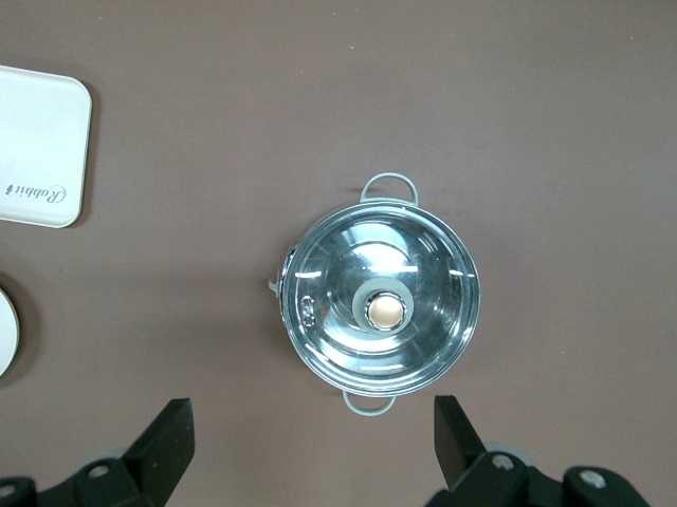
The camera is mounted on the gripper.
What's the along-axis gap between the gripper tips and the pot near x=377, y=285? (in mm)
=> Estimated 301 mm.
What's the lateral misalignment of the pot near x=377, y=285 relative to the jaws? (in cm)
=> About 5.4 cm right, I think.
